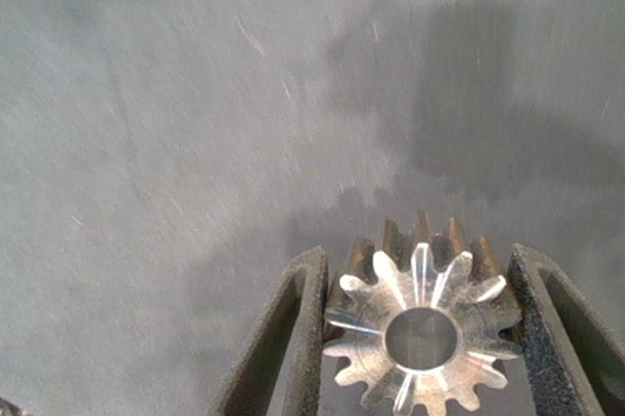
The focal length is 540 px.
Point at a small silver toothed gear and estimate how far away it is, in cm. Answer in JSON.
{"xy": [420, 319], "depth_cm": 10.8}
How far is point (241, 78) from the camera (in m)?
0.19
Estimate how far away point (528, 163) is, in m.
0.19
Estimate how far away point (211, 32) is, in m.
0.18
